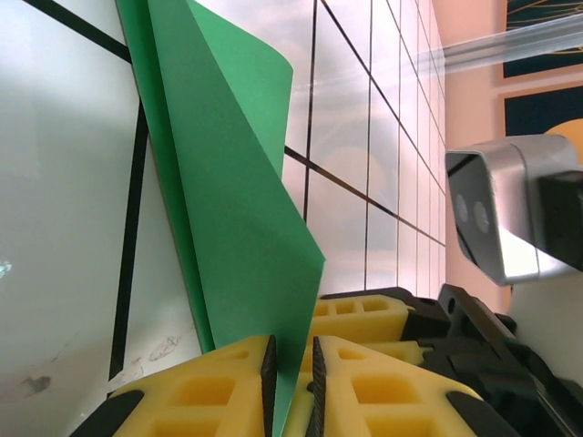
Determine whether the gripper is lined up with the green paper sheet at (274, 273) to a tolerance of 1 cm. Nope
